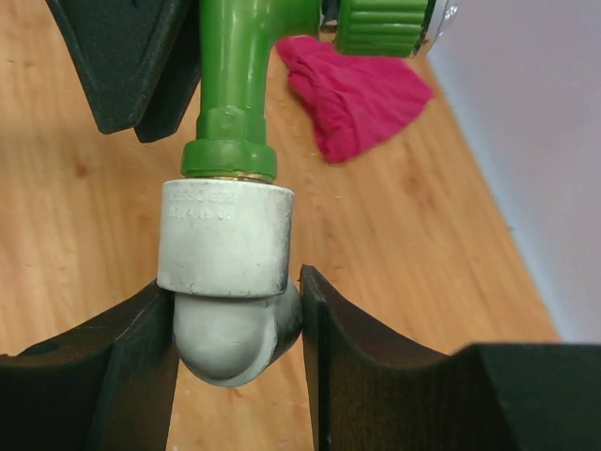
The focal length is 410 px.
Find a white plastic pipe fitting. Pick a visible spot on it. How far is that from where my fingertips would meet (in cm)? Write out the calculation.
Where the fingertips would meet: pixel (243, 276), depth ≈ 14.9 cm
White plastic pipe fitting: pixel (225, 216), depth ≈ 10.7 cm
Forward = object depth - fingertip depth = 10.7 - 14.9 = -4.2 cm
Right of the fingertips ≈ -0.3 cm
Down from the fingertips ≈ -2.1 cm
Distance = √(forward² + right² + down²) = √((-4.2)² + (-0.3)² + (-2.1)²) = 4.7 cm
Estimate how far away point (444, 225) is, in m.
0.578
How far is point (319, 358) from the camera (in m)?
0.101
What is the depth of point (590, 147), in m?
0.543
